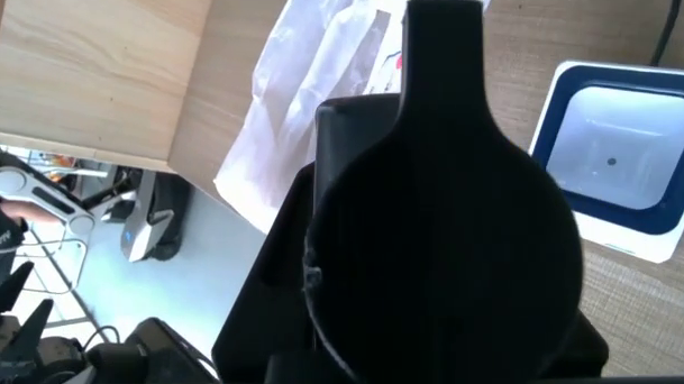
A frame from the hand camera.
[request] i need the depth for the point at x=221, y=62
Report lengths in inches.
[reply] 24.2 in
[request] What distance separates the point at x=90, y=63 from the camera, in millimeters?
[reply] 544 mm
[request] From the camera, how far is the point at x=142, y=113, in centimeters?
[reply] 61.9 cm
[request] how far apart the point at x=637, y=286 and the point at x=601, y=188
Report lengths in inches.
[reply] 3.6 in
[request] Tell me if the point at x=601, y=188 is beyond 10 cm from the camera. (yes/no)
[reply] yes
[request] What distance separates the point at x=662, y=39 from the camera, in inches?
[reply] 10.7 in
